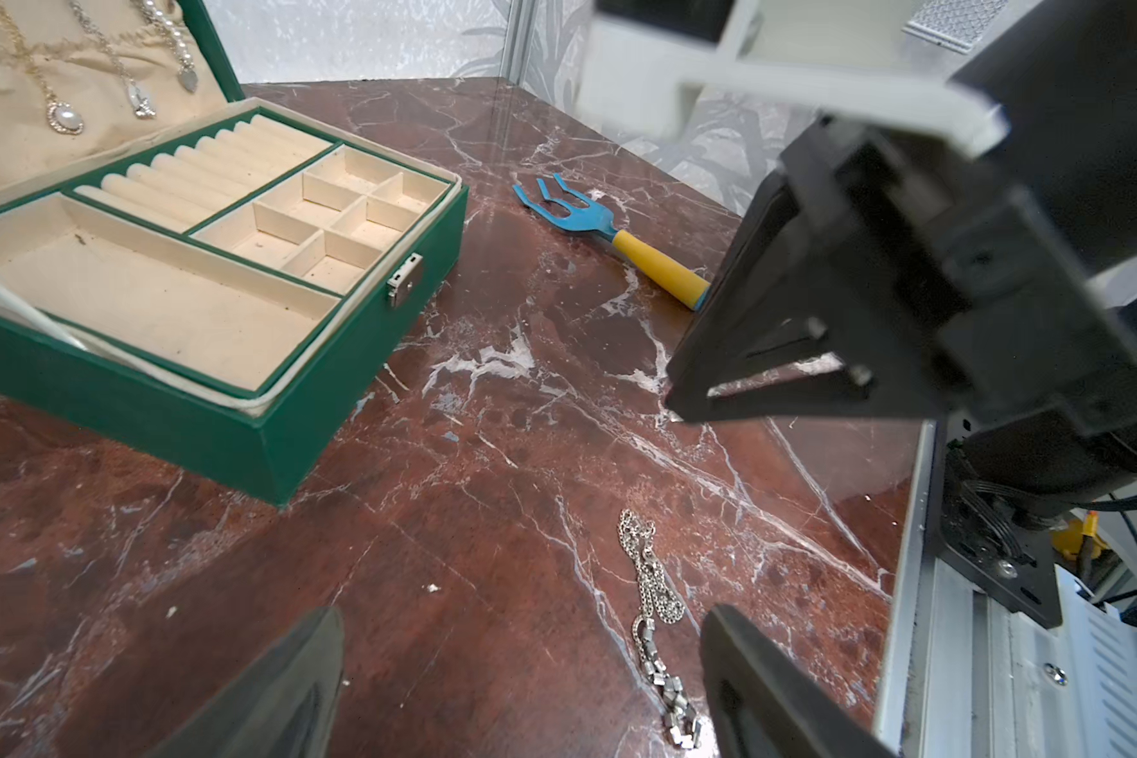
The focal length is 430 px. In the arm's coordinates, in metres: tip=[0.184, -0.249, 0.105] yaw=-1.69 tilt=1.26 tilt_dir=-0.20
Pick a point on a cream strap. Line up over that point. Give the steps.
Cream strap: pixel (85, 341)
Spot straight below the gripper: (457, 718)
Gap right in the picture ~ -0.154 m
Gap up in the picture ~ 0.090 m
Picture right, in the arm's axes = (cos(yaw), sin(yaw)) = (cos(-1.69), sin(-1.69)) = (-0.119, -0.993)
Picture up, in the arm's axes = (-sin(yaw), cos(yaw)) = (0.993, -0.119)
Move = gap right * picture right + gap up * picture up = -0.154 * (-0.119, -0.993) + 0.090 * (0.993, -0.119) = (0.108, 0.142) m
Target = tip + move = (0.184, -0.249) + (0.108, 0.142) = (0.292, -0.107) m
Distance to move = sqrt(0.108**2 + 0.142**2) = 0.178 m
Lined up already (within 0.02 m)? 0.178 >= 0.02, so no
